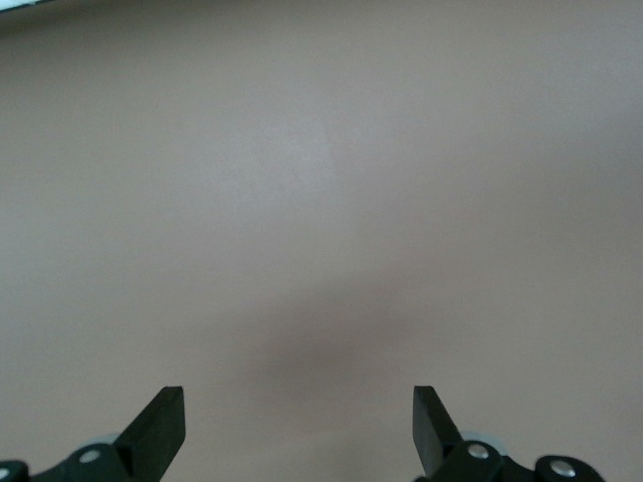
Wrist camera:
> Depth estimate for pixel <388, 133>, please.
22.1in
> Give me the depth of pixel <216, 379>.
23.0in
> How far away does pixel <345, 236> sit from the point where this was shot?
22.5in
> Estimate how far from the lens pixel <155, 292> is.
22.4in
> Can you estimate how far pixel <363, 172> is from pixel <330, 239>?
4.3in
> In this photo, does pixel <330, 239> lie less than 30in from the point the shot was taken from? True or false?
True
